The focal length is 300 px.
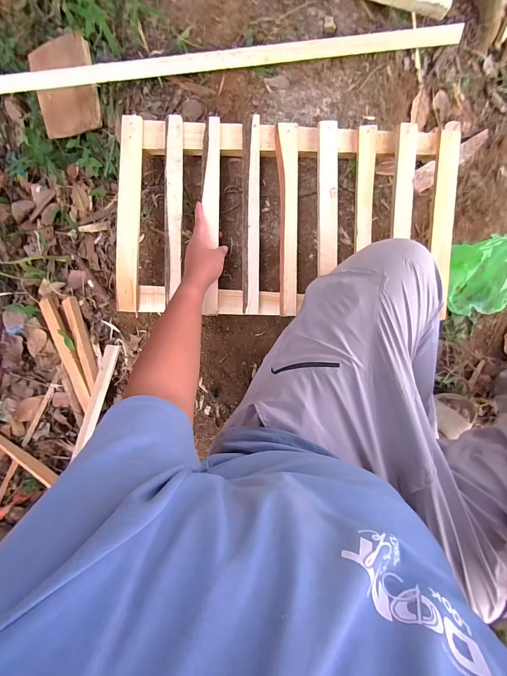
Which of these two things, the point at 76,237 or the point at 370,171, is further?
the point at 76,237

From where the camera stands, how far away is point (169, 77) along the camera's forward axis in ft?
2.15

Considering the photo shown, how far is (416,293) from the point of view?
45.8cm

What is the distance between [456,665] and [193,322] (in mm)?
451

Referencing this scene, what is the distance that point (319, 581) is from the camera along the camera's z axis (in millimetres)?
196

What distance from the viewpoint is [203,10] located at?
613 mm

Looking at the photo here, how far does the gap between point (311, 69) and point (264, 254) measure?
1.333 feet

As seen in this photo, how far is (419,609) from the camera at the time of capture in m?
0.23

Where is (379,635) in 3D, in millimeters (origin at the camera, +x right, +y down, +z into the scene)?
(84, 198, 199)

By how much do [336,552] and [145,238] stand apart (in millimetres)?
729

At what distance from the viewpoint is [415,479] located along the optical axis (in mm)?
402

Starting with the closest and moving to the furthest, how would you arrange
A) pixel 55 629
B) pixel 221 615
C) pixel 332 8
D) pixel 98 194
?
pixel 55 629
pixel 221 615
pixel 332 8
pixel 98 194

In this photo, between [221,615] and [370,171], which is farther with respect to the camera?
[370,171]

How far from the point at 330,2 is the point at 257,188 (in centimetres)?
40.9

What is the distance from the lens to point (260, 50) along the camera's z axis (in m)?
0.61

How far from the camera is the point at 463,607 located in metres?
0.27

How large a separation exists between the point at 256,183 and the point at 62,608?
0.66m

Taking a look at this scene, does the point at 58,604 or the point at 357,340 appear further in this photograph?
the point at 357,340

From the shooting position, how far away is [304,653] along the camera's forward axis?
15.6 centimetres

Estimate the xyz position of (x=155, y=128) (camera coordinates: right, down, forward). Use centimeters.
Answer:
(-20.1, -43.0, 61.3)

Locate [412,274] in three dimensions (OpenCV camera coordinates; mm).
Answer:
(243, -97, 457)

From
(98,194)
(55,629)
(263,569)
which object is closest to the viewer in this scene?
(55,629)

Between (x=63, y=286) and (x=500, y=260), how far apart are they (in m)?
1.13
